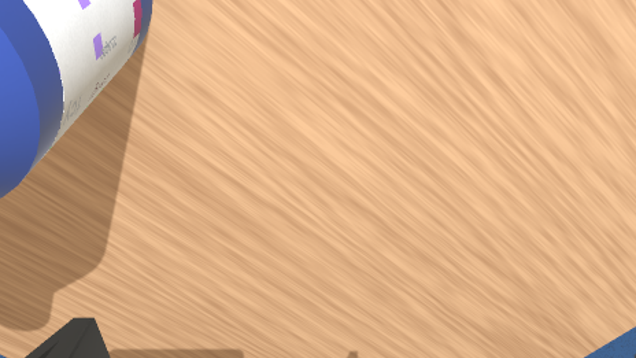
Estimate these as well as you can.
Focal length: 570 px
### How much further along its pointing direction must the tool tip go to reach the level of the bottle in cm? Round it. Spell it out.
five centimetres

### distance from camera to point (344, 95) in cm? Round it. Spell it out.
twenty-three centimetres

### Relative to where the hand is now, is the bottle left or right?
left

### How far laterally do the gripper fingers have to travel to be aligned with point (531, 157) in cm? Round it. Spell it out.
right seven centimetres

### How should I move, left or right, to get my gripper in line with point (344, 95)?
left

